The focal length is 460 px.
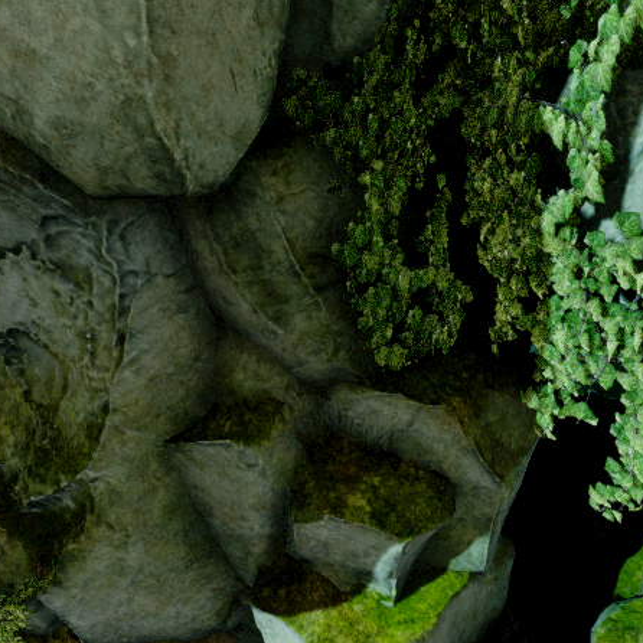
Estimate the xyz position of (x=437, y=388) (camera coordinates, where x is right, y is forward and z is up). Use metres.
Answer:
(1.29, 4.99, -0.74)

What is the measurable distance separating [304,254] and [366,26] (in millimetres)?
2103

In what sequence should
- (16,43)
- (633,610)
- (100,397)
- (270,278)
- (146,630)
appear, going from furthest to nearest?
(633,610), (146,630), (100,397), (270,278), (16,43)

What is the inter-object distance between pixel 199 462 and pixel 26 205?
9.83 ft

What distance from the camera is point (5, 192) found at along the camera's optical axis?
13.7 feet

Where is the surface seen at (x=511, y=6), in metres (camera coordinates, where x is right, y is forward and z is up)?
(1.47, 3.48, 2.44)

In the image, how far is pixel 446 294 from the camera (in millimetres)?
5506

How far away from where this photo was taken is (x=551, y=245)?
3.66 metres

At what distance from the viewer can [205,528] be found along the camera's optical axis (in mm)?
5546

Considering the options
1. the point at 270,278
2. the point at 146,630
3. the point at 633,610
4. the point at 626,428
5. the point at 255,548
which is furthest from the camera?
the point at 633,610

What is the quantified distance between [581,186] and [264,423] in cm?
367

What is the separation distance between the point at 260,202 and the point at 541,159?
8.84 ft

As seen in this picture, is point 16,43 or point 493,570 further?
point 493,570

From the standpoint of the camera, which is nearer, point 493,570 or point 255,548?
point 255,548

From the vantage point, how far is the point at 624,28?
112 inches

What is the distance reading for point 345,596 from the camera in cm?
514

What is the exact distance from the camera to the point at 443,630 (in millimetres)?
5246

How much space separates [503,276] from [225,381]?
129 inches

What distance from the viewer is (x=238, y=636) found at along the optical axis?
20.3ft

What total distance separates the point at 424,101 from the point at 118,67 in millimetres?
3082

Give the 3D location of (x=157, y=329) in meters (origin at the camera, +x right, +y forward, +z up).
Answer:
(-1.71, 5.01, -0.09)

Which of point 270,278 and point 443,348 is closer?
point 270,278

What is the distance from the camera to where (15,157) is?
154 inches
